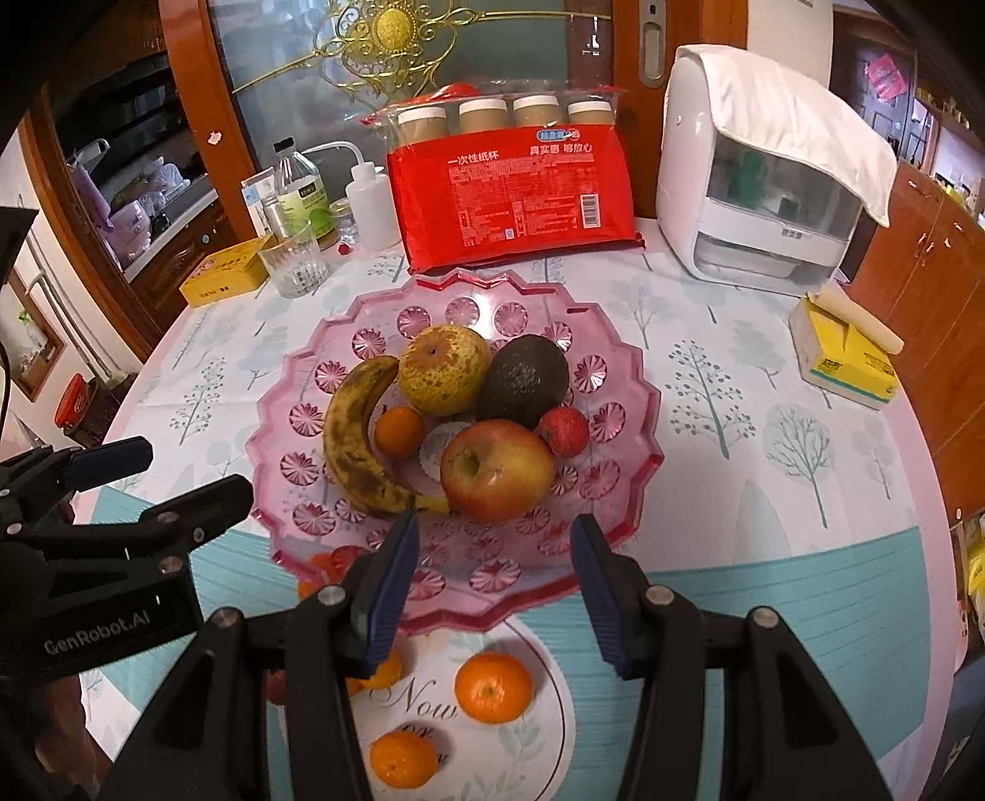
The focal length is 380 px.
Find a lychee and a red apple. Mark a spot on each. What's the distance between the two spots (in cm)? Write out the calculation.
Lychee: pixel (564, 432), depth ≈ 23.1 cm
Red apple: pixel (498, 472), depth ≈ 20.6 cm
Offset across the image ≈ 4.6 cm
Depth offset = 23.1 − 20.6 = 2.5 cm
Distance = √(offset across the image² + depth offset²) = √(4.6² + 2.5²) = 5.2 cm
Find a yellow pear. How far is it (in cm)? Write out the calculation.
Position in the image: (442, 368)
Opposite edges: (423, 414), (458, 325)
Span in pixels = √((458 − 423)² + (414 − 325)²) = 96 px
Physical span ≈ 7.0 cm
Depth = focal length × physical span ÷ span in pixels = 380 × 7.0 ÷ 96 = 27.7 cm
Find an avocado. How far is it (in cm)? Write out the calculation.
Position in the image: (524, 381)
Opposite edges: (485, 374), (568, 388)
Span in pixels = √((568 − 485)² + (388 − 374)²) = 84 px
Physical span ≈ 5.8 cm
Depth = focal length × physical span ÷ span in pixels = 380 × 5.8 ÷ 84 = 26.2 cm
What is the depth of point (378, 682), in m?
0.181
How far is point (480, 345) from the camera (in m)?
0.268
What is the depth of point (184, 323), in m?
0.466
